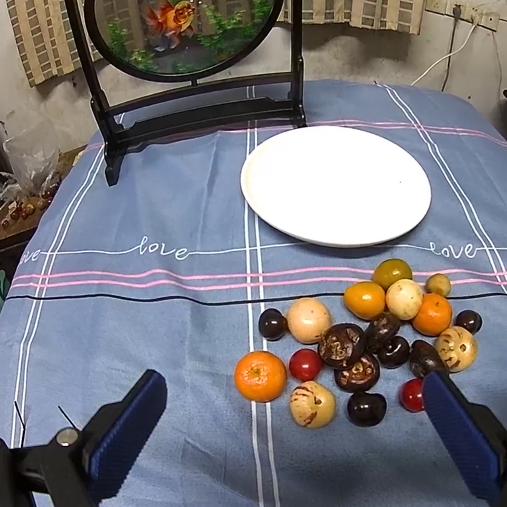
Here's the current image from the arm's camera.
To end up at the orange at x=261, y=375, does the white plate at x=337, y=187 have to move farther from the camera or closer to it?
Closer.
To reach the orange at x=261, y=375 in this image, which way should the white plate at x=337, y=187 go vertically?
Down.
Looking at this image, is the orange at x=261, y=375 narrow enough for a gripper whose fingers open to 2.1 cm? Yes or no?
No.
